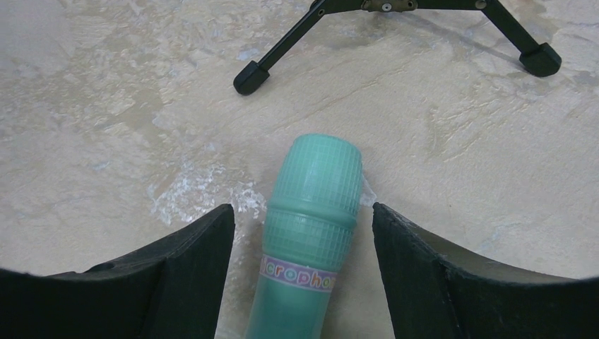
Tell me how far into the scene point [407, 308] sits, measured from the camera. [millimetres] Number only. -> 95
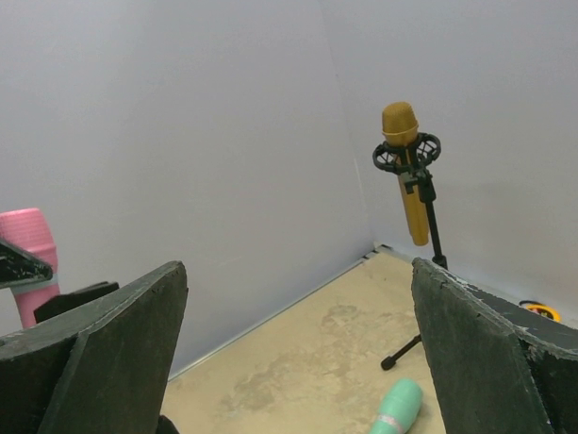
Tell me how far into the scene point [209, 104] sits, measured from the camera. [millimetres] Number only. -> 732
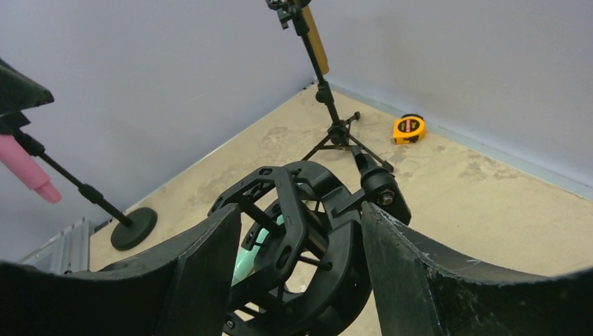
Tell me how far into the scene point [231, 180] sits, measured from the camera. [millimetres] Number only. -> 682
